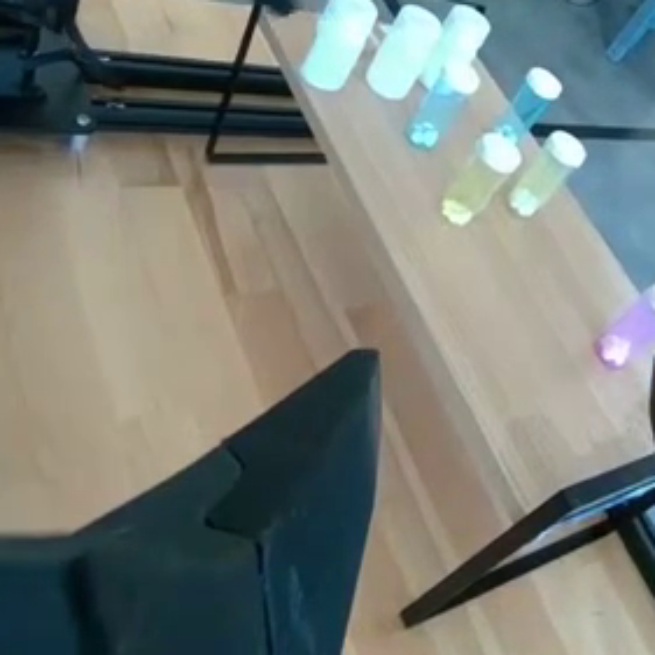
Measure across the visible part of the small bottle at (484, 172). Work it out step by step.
Real size ≈ 6.7 cm
Edges: (452, 223), (507, 139)
Size in the image = √((507 - 452)² + (223 - 139)²) = 100 px
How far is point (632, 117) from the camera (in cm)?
328.8
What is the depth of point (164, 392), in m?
0.48
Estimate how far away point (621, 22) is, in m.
3.91
